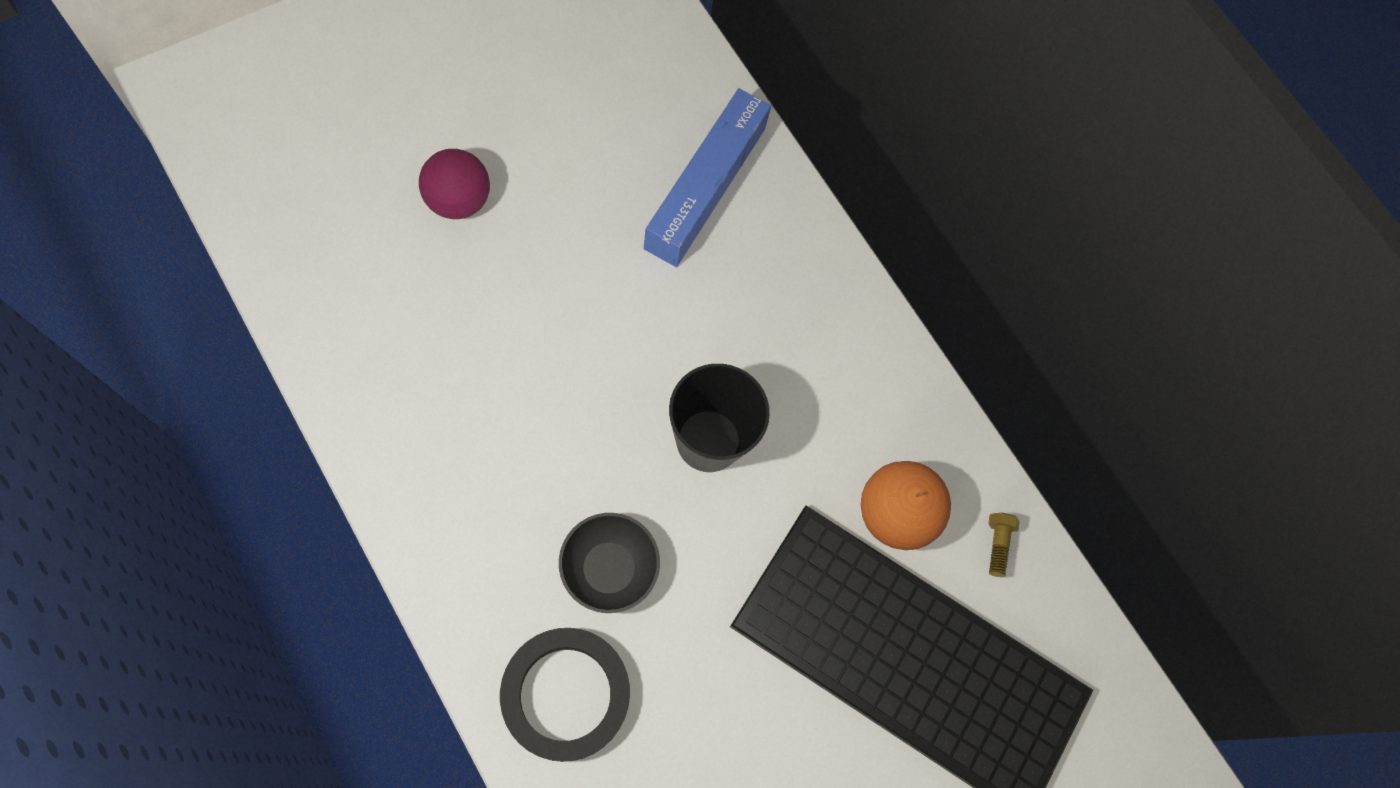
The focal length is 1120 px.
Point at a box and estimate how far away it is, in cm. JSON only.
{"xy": [706, 178], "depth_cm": 108.3}
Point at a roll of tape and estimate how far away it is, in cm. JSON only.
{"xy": [522, 668], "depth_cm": 94.2}
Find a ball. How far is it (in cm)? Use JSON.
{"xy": [454, 183], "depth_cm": 103.7}
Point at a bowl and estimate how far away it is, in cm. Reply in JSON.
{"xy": [609, 562], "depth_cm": 99.7}
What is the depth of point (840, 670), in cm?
97.3
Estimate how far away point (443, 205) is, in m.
1.047
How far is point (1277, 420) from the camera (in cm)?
101.7
